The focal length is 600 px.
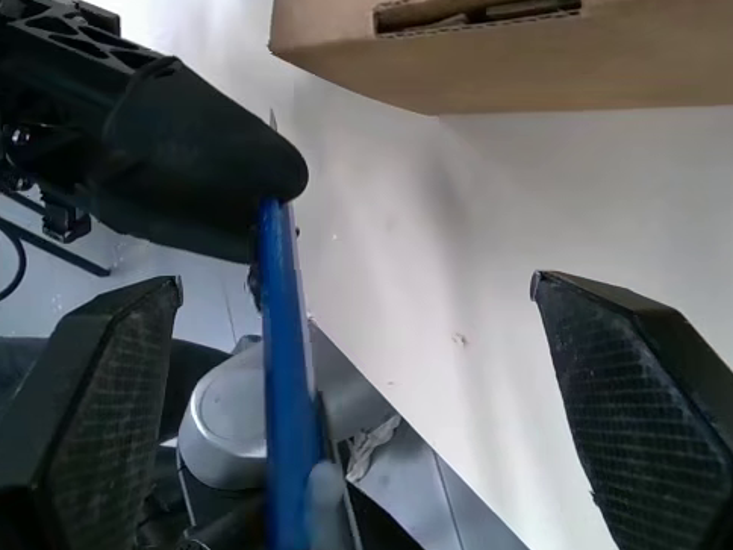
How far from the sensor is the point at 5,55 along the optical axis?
125mm

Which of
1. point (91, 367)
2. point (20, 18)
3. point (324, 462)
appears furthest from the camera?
point (20, 18)

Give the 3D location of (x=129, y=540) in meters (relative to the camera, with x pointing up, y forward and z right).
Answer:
(-0.035, 0.077, -0.031)

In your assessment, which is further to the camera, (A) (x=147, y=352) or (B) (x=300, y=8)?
(B) (x=300, y=8)

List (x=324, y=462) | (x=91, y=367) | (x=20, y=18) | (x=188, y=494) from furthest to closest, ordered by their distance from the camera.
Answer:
(x=188, y=494) > (x=20, y=18) > (x=324, y=462) > (x=91, y=367)

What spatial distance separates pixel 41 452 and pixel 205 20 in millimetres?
229

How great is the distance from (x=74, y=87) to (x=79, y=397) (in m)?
0.09

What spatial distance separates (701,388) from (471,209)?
105mm

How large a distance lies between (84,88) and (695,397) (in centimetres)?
12.3

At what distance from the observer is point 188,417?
38.7 cm

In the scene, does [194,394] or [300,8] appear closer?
[300,8]

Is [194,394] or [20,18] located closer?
[20,18]

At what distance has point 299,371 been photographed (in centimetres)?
10.4

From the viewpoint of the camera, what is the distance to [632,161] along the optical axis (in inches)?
5.43

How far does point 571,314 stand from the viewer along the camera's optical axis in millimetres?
93

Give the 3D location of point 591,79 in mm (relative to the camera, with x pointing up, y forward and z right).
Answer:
(38, 114, 43)

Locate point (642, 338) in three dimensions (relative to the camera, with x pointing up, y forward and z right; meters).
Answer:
(-0.008, 0.073, 0.033)

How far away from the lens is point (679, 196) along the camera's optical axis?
0.13m

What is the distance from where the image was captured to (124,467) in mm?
74

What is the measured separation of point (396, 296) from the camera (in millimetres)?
187

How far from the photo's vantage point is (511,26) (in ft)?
0.30

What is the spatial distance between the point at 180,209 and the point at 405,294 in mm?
76

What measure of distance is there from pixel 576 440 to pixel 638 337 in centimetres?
2.6
